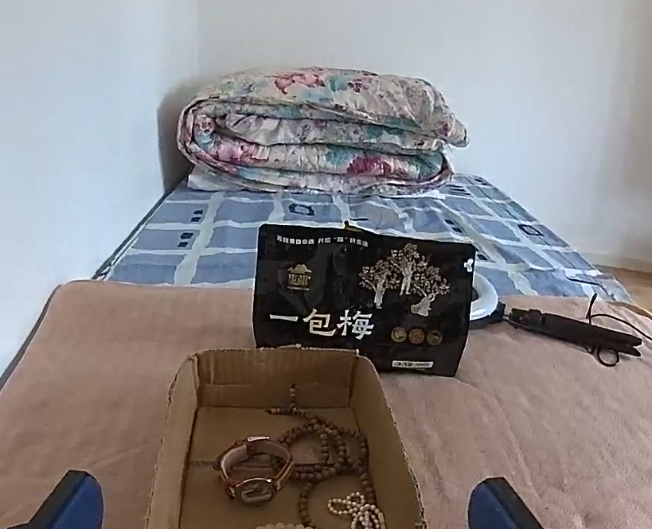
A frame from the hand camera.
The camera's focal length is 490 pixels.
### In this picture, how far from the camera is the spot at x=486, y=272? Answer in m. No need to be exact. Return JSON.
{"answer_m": 0.87}

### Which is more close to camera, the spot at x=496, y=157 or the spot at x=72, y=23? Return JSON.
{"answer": "spot at x=72, y=23"}

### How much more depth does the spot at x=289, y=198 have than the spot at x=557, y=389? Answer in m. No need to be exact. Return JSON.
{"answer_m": 0.68}

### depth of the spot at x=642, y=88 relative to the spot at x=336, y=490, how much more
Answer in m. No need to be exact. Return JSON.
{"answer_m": 1.30}

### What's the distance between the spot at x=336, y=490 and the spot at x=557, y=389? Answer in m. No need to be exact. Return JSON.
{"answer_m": 0.32}

